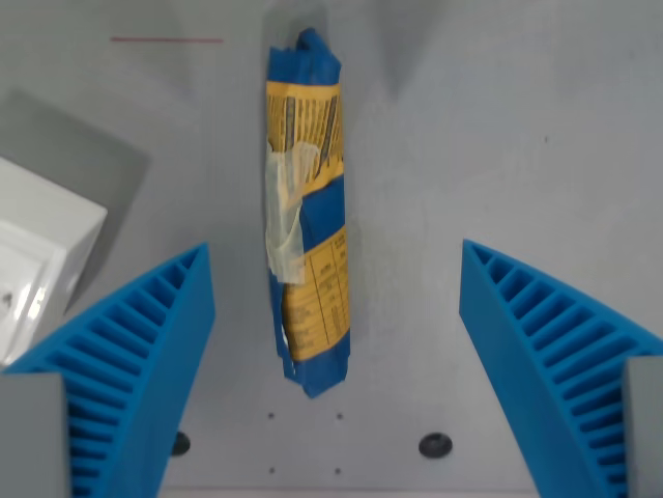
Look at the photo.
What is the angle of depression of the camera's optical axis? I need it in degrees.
~66 deg
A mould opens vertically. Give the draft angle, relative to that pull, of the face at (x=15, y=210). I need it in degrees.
~2 deg
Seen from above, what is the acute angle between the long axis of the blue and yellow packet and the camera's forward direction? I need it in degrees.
~2 deg
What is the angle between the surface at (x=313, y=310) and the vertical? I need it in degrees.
~58 deg
